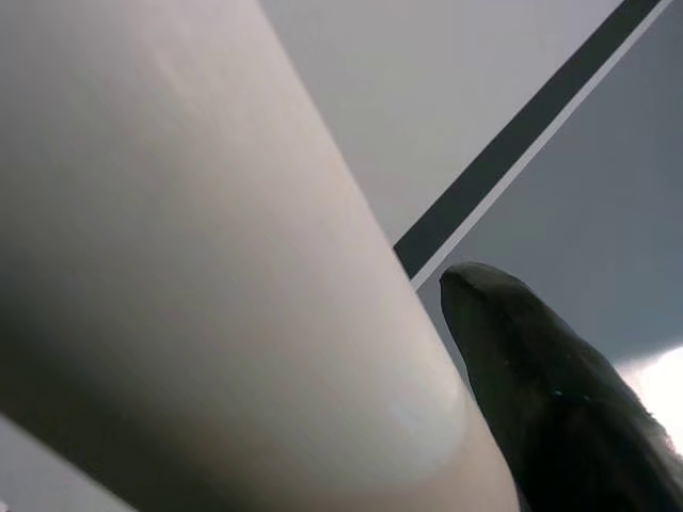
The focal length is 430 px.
[INFO] the thick tube at pixel (x=213, y=268) range from camera: 5.1 centimetres.
[INFO] the spot at pixel (x=185, y=69) observed depth: 4.8 centimetres.
[INFO] the spot at pixel (x=451, y=276) compared to the spot at pixel (x=152, y=201), nearer: The spot at pixel (x=152, y=201).
[INFO] the spot at pixel (x=193, y=470) observed depth: 5.8 centimetres.
[INFO] measured depth of the spot at pixel (x=254, y=294): 5.3 centimetres.
[INFO] range to the spot at pixel (x=490, y=303): 7.2 centimetres.
